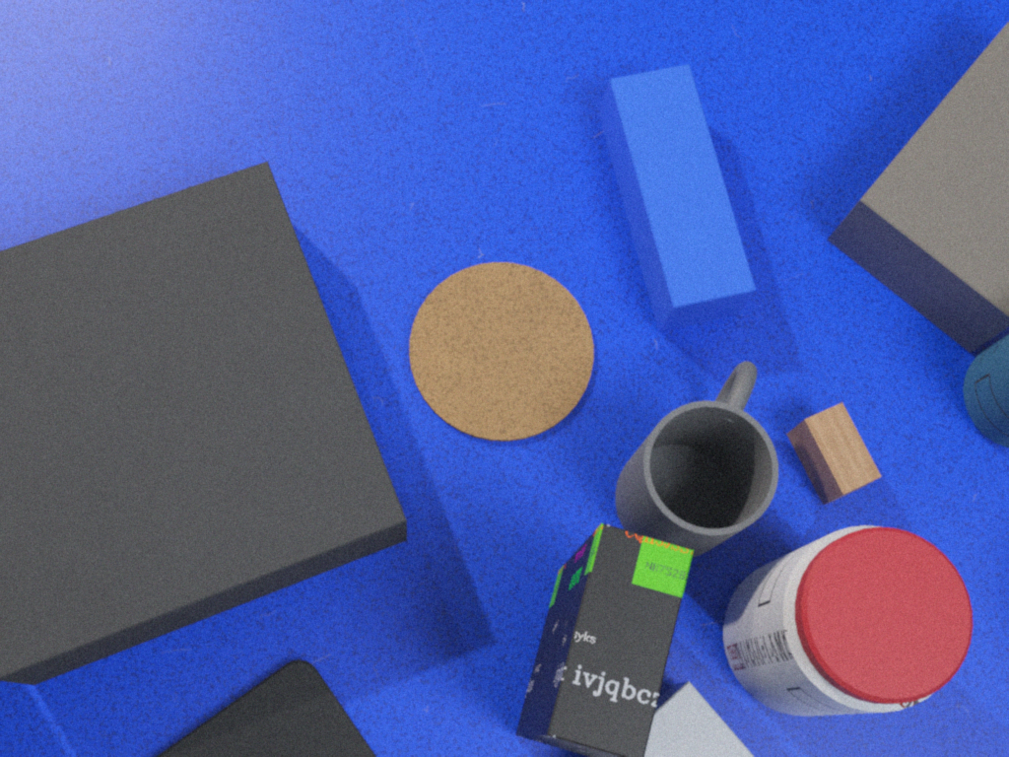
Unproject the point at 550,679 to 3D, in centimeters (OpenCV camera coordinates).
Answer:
(2.0, 13.1, 59.3)

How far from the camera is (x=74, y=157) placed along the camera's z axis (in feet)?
2.513

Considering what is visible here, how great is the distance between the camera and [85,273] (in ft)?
2.224

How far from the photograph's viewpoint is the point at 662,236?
2.392 ft

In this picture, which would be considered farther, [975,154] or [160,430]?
[975,154]

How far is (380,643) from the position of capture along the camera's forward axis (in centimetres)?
70.9

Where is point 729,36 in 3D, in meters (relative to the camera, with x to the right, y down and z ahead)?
(0.135, -0.204, 0.813)

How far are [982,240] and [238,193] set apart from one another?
0.391m

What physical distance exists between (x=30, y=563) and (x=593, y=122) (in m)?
0.393

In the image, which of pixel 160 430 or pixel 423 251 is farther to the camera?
pixel 423 251

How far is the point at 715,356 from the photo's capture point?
76.2 cm

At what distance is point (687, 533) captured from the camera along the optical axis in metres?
0.650

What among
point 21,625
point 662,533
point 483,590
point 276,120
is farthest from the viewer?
point 276,120

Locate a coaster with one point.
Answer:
[501, 351]

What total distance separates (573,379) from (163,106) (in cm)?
28.2

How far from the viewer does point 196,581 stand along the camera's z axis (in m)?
0.643

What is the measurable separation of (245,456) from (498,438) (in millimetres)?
144

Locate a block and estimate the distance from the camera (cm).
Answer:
[675, 198], 73.5 cm

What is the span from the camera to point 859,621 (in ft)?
1.914
